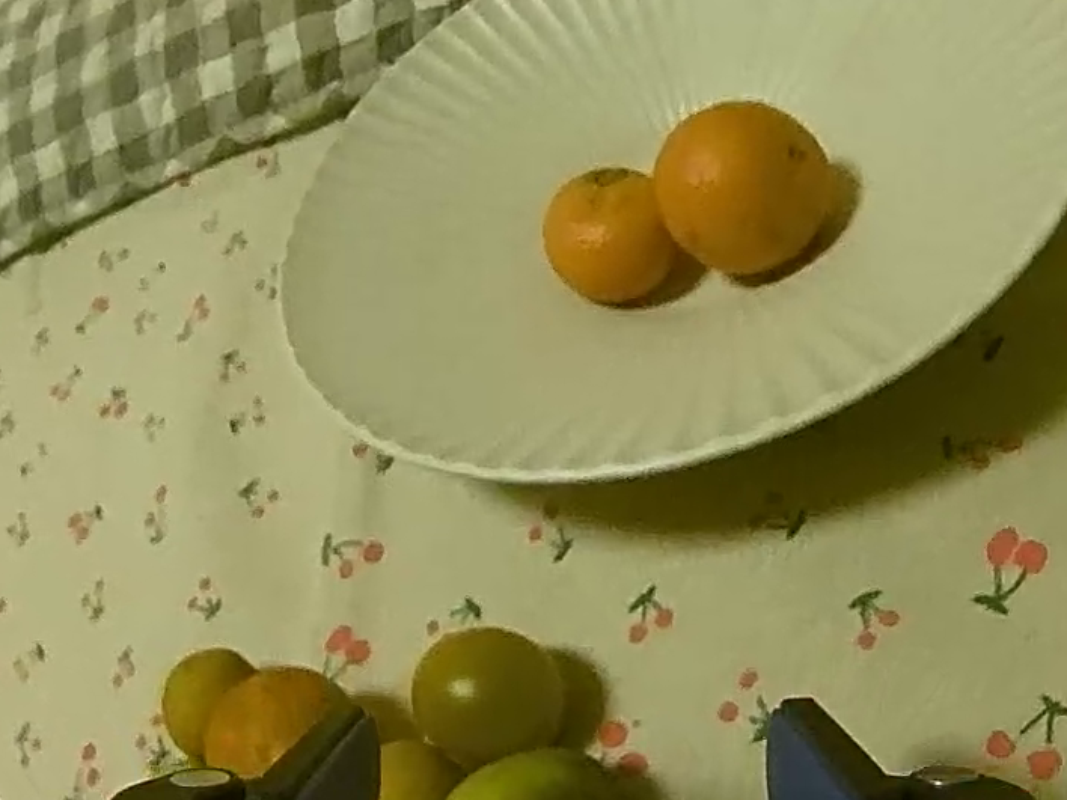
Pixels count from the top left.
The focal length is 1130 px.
Input: When the big orange fruit at (745, 180) is dragged toward the photo's centre, which side of it trails, right or left?
Output: right
Input: Would the big orange fruit at (745, 180) survive a crop that discards the left half of the image?
Output: yes
